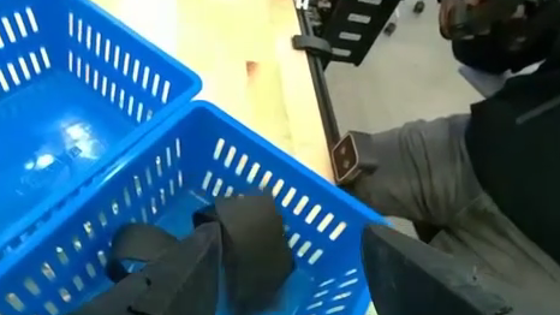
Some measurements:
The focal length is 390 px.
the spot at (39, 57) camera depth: 22.2 cm
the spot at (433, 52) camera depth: 218.5 cm
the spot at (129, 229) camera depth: 17.5 cm
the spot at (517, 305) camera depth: 6.3 cm
